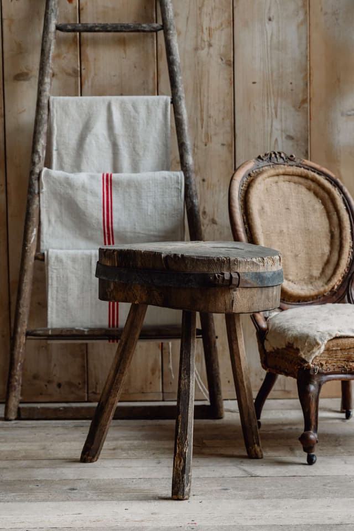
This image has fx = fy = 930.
Determine the length of the stool leg @ (185, 411). Roughly is fine. Reply in plain English.

0.5 metres, roughly.

What is the true length of the iron strap band @ (188, 278), not its size in pixels? Roughly is fine. Reply in plain English.

About 0.5 metres.

Is the stool leg @ (185, 411)'s width bigger than 0.03 metres? Reply YES or NO.

YES

Let me check the distance from the iron strap band @ (188, 278) to the stool leg @ (185, 411). Roughly is fine. Reply in plain English.

0.4 metres

